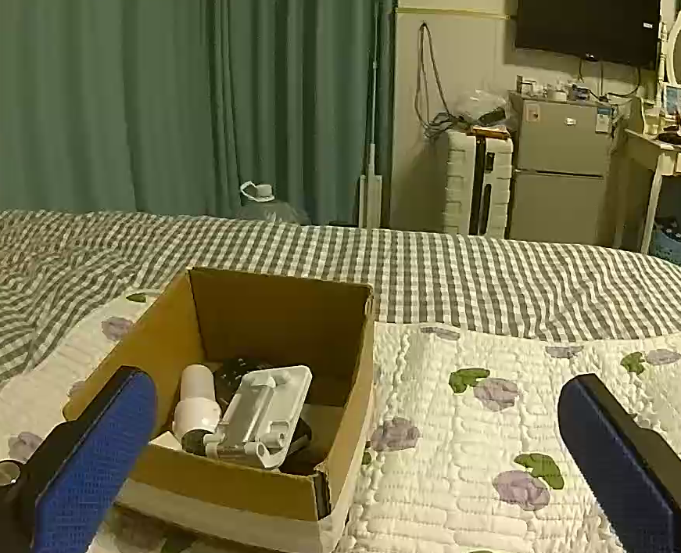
Tell me the distance from the viewpoint to pixel (x=361, y=47). (in cm) Reply in plain English.
Depth: 216 centimeters.
What's the distance from my viewpoint to pixel (x=172, y=203) in cm? Reply in plain English.
About 204 centimeters.
Is pixel (x=664, y=166) more than 70 centimeters from where the picture was taken?
yes
